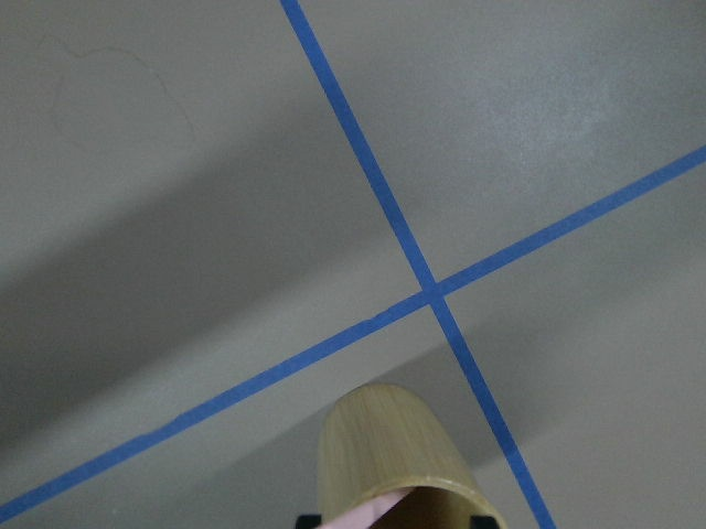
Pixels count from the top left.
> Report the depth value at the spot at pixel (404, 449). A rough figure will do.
approximately 226 mm
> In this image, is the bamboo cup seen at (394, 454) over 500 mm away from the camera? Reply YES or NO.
NO
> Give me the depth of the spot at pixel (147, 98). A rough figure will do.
approximately 309 mm
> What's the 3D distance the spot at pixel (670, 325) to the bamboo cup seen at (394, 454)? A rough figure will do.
approximately 230 mm
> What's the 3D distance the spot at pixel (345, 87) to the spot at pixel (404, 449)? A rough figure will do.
approximately 214 mm
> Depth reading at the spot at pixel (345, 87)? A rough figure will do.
approximately 317 mm
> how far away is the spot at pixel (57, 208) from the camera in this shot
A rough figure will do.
approximately 308 mm
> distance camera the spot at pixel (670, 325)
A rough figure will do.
approximately 339 mm
